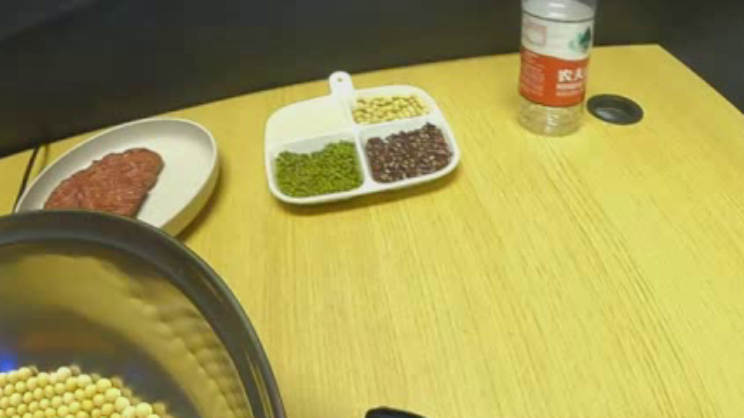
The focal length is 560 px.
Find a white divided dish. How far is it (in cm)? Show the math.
Pixel: (317, 121)
Edges: (265, 150), (444, 116)
Apparent span = sqrt((444 - 265)^2 + (150 - 116)^2) = 182 px
Actual span: about 16.2 cm
Distance = focal length * actual span / apparent span = 560 * 16.2 / 182 = 49.8 cm
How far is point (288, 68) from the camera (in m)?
0.56
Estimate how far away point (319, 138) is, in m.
0.47
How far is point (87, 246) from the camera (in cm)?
18.1
